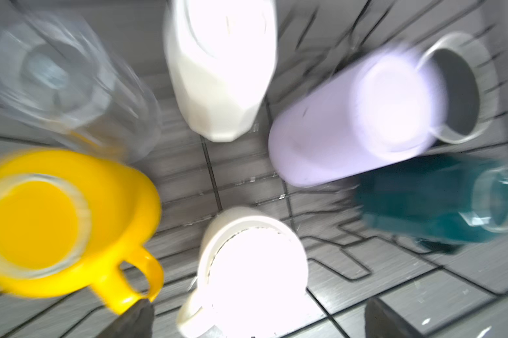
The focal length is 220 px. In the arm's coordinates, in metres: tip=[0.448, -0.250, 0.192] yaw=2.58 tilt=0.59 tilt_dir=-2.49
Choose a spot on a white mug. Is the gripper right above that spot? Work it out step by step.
White mug: at (252, 275)
Spot straight below the gripper: (237, 275)
Offset right in the picture ≈ 0.010 m
Offset up in the picture ≈ -0.001 m
Picture right, in the arm's axes = (cos(yaw), sin(yaw)) = (cos(2.58), sin(2.58)) = (-0.846, 0.533)
Picture up, in the arm's axes = (-sin(yaw), cos(yaw)) = (-0.533, -0.846)
Move = offset right × picture right + offset up × picture up = 0.010 × (-0.846, 0.533) + (-0.001) × (-0.533, -0.846) = (-0.008, 0.006) m
Target = tip + move = (0.448, -0.250) + (-0.008, 0.006) = (0.440, -0.244) m
Distance to move = √((-0.008)² + 0.006²) = 0.010 m
Lined up (within 0.02 m)? 0.010 < 0.02, so yes
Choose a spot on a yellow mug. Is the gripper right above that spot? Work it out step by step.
Yellow mug: at (62, 211)
Spot straight below the gripper: (237, 275)
Offset right in the picture ≈ -0.094 m
Offset up in the picture ≈ 0.042 m
Picture right, in the arm's axes = (cos(yaw), sin(yaw)) = (cos(2.58), sin(2.58)) = (-0.846, 0.533)
Picture up, in the arm's axes = (-sin(yaw), cos(yaw)) = (-0.533, -0.846)
Move = offset right × picture right + offset up × picture up = -0.094 × (-0.846, 0.533) + 0.042 × (-0.533, -0.846) = (0.057, -0.086) m
Target = tip + move = (0.448, -0.250) + (0.057, -0.086) = (0.505, -0.336) m
Distance to move = √(0.057² + (-0.086)²) = 0.103 m
Lined up (within 0.02 m)? 0.103 ≥ 0.02, so no
